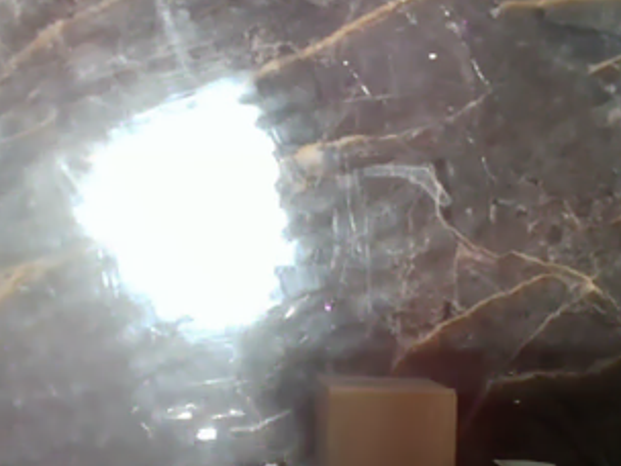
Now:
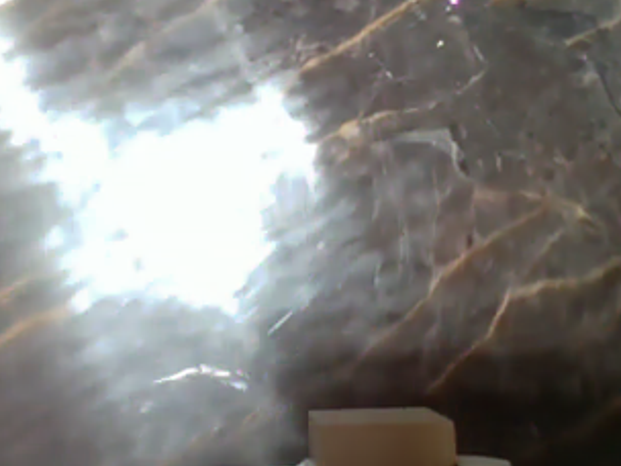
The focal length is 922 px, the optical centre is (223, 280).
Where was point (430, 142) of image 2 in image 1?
[408, 178]
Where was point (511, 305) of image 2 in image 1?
[493, 395]
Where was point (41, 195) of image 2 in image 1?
out of view
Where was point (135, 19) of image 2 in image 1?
out of view
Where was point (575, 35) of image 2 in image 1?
[602, 60]
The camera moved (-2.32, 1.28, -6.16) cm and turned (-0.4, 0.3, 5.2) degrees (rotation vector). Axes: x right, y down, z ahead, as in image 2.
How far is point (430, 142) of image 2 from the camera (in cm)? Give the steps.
Match in image 1: (408, 178)
Lens distortion: small
Corrected for the turn = (408, 178) rotated by (0.4, -0.3, -5.2) degrees = (393, 155)
Parallax in x = 393 − 430 = -37 px
Pixels from centre = 393 − 223 = 170 px
Depth = (focal length × move right − pixels from centre × move ahead) / parallax = (922 × (-2.32) − 170 × (-6.16)) / (-37) = (-2139.04 − (-1047.2)) / (-37) = -1091.84 / (-37) = 29.5 cm
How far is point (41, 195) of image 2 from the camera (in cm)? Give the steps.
Match in image 1: out of view, so can't triangulate
Estimated depth ≈ 30.4 cm
